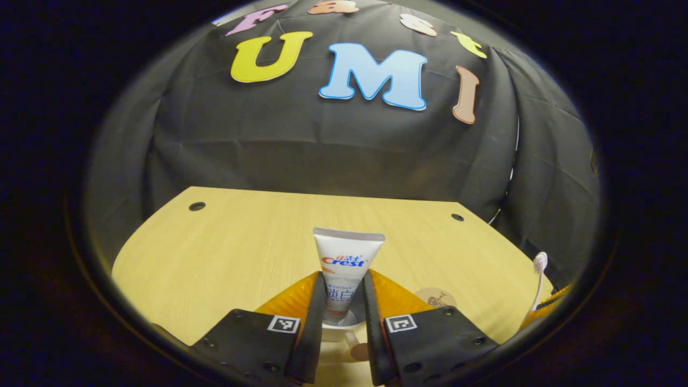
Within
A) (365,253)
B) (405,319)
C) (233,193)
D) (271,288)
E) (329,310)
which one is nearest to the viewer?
(405,319)

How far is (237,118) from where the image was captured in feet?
1.42

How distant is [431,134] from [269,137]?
0.57 m

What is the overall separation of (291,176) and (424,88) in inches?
23.74

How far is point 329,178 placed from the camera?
581mm

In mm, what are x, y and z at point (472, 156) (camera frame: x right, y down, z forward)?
(549, -211, 566)

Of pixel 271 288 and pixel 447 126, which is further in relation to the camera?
pixel 447 126

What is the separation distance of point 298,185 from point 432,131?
541 millimetres

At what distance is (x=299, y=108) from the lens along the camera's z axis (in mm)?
457

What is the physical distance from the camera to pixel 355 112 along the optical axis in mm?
484

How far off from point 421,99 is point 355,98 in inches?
9.41

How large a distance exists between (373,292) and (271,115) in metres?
0.57

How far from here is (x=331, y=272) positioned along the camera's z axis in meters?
0.11

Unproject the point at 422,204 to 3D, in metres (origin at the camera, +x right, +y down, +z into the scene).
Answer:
(0.305, 0.023, 0.625)

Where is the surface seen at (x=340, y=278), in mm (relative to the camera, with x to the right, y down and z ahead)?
(-3, 63, 109)

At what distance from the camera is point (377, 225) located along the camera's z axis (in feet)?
1.44

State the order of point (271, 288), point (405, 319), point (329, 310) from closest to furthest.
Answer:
1. point (405, 319)
2. point (329, 310)
3. point (271, 288)

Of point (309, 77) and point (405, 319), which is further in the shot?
point (309, 77)

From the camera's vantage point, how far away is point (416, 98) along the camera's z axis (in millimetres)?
462

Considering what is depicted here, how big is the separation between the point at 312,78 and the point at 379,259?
0.60 metres

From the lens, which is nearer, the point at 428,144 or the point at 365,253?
the point at 365,253

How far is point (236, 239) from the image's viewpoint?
0.968ft

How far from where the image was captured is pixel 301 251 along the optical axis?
1.015ft
